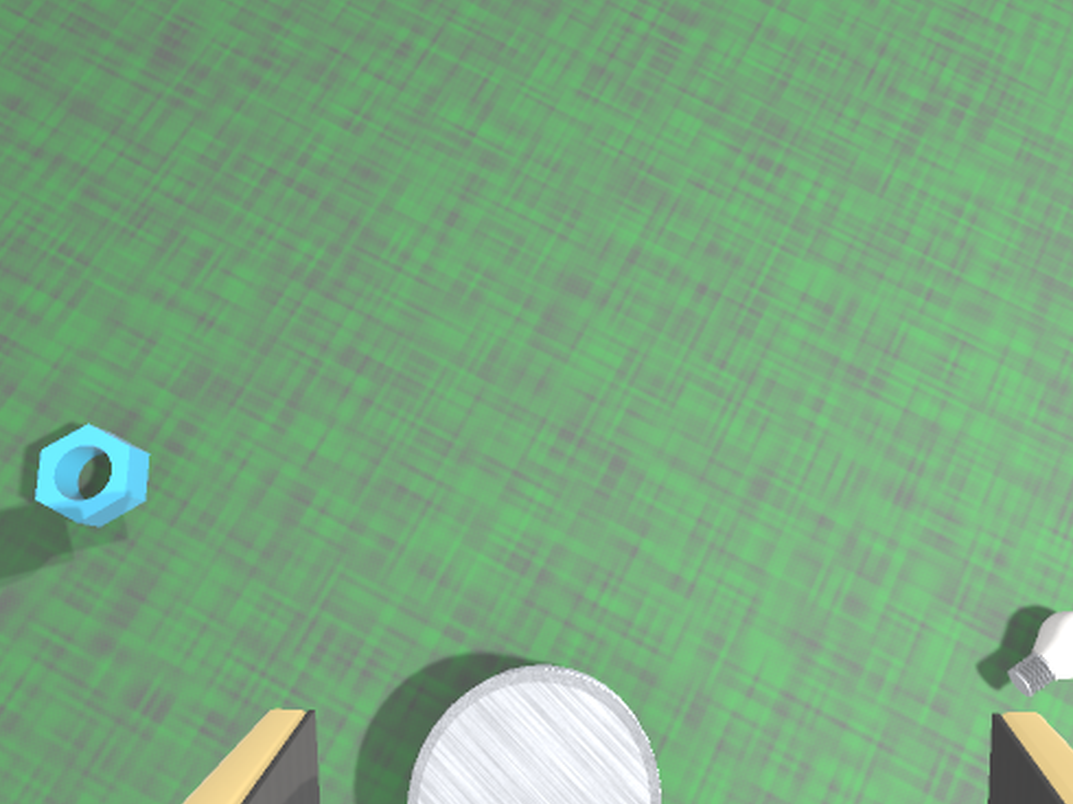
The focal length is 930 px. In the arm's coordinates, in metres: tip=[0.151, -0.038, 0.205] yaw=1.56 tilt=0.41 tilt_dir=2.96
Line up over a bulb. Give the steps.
Bulb: at (1063, 651)
Where the gripper would land: (603, 663)
Offset right in the picture ≈ 0.170 m
Offset up in the picture ≈ 0.005 m
Picture right, in the arm's axes = (cos(yaw), sin(yaw)) = (cos(1.56), sin(1.56)) = (0.011, 1.000)
Picture up, in the arm's axes = (-sin(yaw), cos(yaw)) = (-1.000, 0.011)
Move = offset right * picture right + offset up * picture up = 0.170 * (0.011, 1.000) + 0.005 * (-1.000, 0.011) = (-0.003, 0.170) m
Goal = tip + move = (0.151, -0.038) + (-0.003, 0.170) = (0.148, 0.132) m
Distance to move = sqrt((-0.003)^2 + 0.170^2) = 0.170 m
Lined up before the move (within 0.02 m)? 0.170 >= 0.02, so no
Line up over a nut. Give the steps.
Nut: at (68, 469)
Where the gripper would land: (603, 663)
Offset right in the picture ≈ -0.205 m
Offset up in the picture ≈ 0.071 m
Picture right, in the arm's axes = (cos(yaw), sin(yaw)) = (cos(1.56), sin(1.56)) = (0.011, 1.000)
Picture up, in the arm's axes = (-sin(yaw), cos(yaw)) = (-1.000, 0.011)
Move = offset right * picture right + offset up * picture up = -0.205 * (0.011, 1.000) + 0.071 * (-1.000, 0.011) = (-0.073, -0.204) m
Goal = tip + move = (0.151, -0.038) + (-0.073, -0.204) = (0.078, -0.242) m
Distance to move = sqrt((-0.073)^2 + (-0.204)^2) = 0.217 m
Lined up before the move (within 0.02 m)? 0.217 >= 0.02, so no
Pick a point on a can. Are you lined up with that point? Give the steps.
Can: at (535, 783)
Where the gripper would land: (603, 663)
Offset right in the picture ≈ -0.023 m
Offset up in the picture ≈ -0.036 m
Picture right, in the arm's axes = (cos(yaw), sin(yaw)) = (cos(1.56), sin(1.56)) = (0.011, 1.000)
Picture up, in the arm's axes = (-sin(yaw), cos(yaw)) = (-1.000, 0.011)
Move = offset right * picture right + offset up * picture up = -0.023 * (0.011, 1.000) + (-0.036) * (-1.000, 0.011) = (0.036, -0.023) m
Goal = tip + move = (0.151, -0.038) + (0.036, -0.023) = (0.187, -0.061) m
Distance to move = sqrt(0.036^2 + (-0.023)^2) = 0.043 m
Lined up (within 0.02 m)? 0.043 >= 0.02, so no
